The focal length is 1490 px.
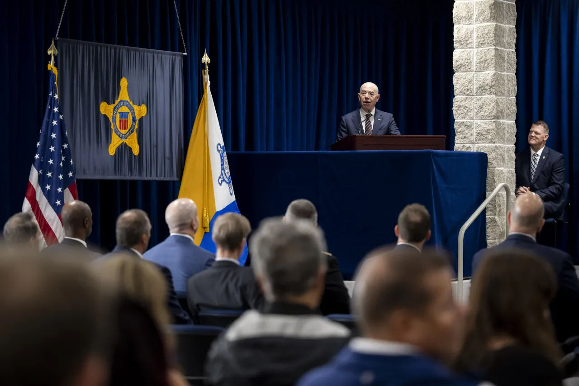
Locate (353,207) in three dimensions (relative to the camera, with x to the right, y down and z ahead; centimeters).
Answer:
(55, 13, 1284)

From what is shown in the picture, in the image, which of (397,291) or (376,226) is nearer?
(397,291)

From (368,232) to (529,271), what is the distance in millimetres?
9404

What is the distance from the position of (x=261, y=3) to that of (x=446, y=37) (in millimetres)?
3142

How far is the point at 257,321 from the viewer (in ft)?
11.3

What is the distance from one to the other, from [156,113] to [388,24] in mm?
6686

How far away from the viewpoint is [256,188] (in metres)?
13.6

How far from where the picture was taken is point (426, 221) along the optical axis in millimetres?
7449

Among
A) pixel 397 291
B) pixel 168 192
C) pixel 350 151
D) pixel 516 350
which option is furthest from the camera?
pixel 168 192

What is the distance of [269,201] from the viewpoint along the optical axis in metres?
13.4

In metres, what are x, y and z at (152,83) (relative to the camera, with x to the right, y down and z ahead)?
(-1.20, -0.96, 13.00)

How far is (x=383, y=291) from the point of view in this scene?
8.08 feet

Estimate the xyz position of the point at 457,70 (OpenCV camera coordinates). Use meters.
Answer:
(1.58, -1.16, 14.08)

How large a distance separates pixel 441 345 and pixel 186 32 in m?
12.8

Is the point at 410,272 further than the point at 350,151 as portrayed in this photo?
No

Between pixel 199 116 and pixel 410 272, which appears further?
pixel 199 116

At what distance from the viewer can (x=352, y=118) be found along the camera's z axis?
14906 millimetres

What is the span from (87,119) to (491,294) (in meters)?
8.92

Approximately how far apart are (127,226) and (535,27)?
11813 millimetres

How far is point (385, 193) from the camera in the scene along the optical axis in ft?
41.5

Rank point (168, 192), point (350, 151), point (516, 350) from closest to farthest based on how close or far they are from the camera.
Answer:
point (516, 350) < point (350, 151) < point (168, 192)

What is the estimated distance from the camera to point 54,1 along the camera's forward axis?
1297 centimetres

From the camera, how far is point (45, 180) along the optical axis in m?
11.0
